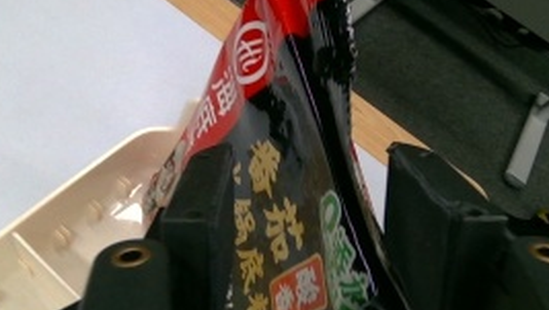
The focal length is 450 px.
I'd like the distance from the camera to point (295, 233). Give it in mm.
154 mm
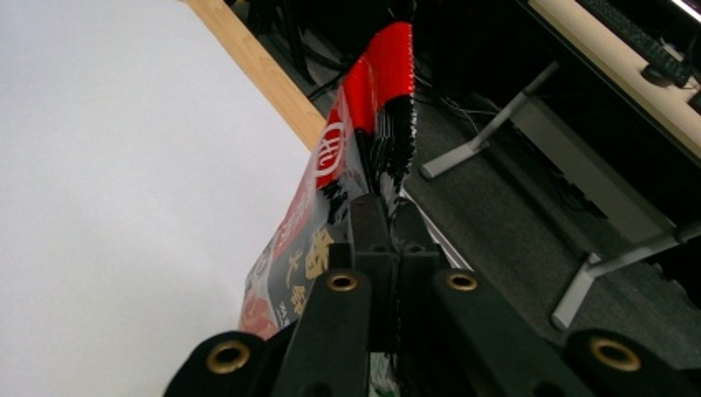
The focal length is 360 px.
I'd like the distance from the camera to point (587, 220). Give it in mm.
1892 mm
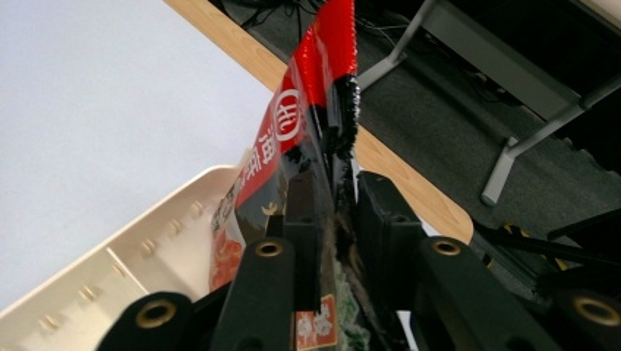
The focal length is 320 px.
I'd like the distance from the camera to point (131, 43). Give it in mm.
369 mm
